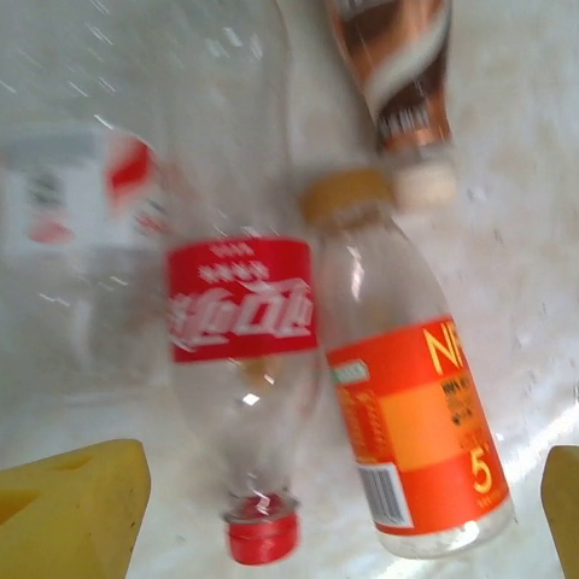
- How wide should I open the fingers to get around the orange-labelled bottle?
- approx. 5.4 centimeters
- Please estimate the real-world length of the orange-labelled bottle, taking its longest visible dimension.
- approx. 15.5 centimeters
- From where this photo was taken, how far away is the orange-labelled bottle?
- approx. 17.7 centimeters
